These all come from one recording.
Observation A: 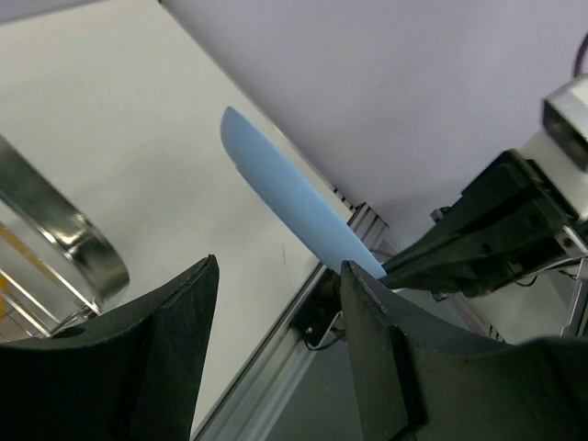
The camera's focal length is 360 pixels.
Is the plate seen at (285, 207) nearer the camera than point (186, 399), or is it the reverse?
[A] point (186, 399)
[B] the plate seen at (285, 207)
A

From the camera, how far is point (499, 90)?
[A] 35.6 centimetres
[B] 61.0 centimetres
B

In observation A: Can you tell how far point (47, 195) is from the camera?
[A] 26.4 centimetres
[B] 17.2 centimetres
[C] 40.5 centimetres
B

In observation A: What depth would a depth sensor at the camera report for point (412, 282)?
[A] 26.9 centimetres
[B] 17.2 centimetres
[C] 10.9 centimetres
A

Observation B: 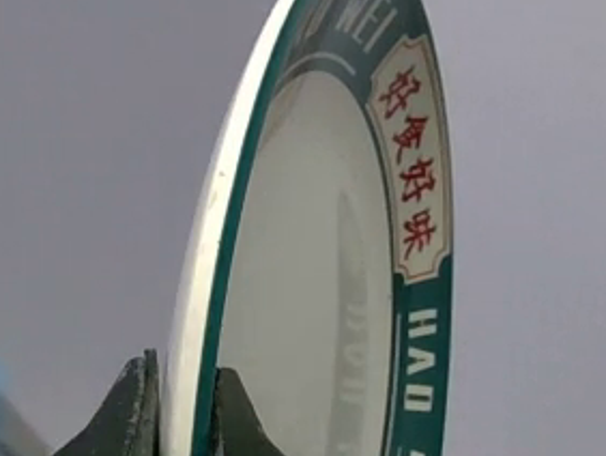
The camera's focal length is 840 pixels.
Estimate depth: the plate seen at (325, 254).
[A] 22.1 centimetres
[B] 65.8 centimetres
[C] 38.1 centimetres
A

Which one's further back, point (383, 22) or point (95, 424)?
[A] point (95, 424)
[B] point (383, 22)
B

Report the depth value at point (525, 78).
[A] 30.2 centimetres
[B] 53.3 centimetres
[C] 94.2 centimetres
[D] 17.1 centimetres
C

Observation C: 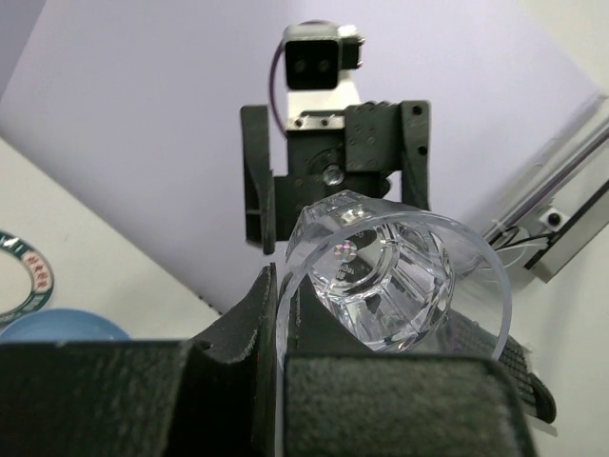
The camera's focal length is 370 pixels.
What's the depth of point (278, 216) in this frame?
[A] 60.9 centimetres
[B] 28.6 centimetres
B

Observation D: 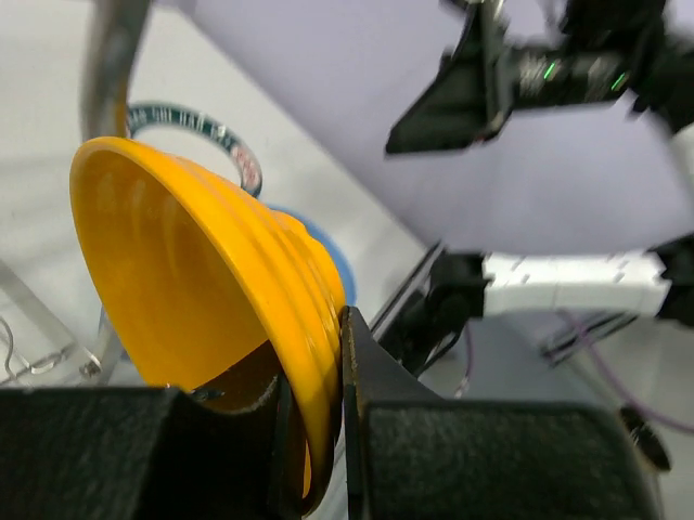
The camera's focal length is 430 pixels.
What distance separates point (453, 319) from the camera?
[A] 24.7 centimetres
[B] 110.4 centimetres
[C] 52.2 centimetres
C

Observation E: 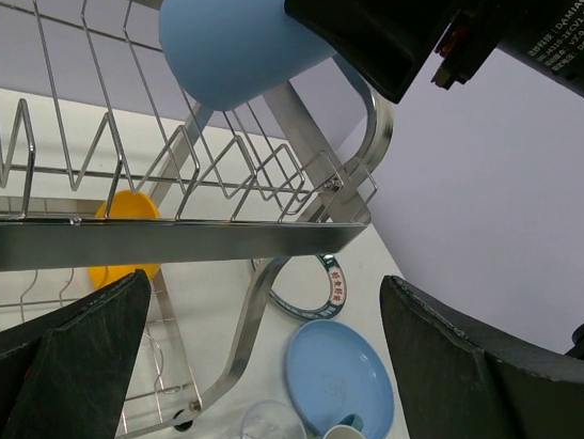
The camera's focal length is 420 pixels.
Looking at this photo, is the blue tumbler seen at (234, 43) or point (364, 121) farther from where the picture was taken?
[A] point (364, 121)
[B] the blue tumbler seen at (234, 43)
A

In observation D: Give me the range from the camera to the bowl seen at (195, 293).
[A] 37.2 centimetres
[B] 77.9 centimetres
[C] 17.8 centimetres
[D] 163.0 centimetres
C

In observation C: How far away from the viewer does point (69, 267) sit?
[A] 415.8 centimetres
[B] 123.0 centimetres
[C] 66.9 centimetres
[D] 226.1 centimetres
C

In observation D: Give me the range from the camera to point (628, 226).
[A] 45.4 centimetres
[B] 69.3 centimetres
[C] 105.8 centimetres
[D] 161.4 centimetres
B

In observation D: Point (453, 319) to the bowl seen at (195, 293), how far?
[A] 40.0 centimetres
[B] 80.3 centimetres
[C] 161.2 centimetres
A

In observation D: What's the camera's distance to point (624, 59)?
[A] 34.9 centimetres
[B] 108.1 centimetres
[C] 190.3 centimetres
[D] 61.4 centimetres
A

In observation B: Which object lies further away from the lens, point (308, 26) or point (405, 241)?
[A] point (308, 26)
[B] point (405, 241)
B

